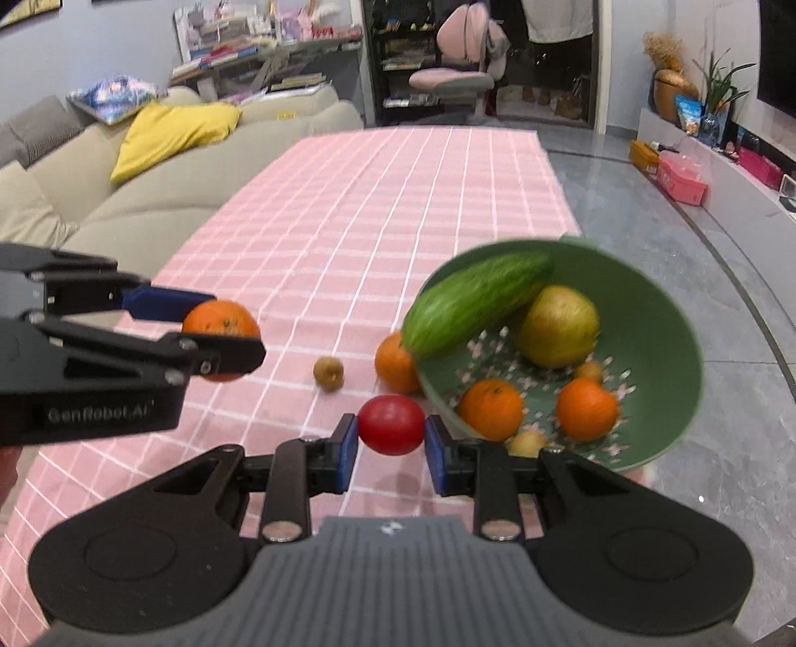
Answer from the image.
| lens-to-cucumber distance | 0.199 meters |
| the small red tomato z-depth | 0.136 meters |
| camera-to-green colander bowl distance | 0.219 meters |
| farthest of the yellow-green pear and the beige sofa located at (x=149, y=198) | the beige sofa |
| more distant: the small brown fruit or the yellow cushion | the yellow cushion |
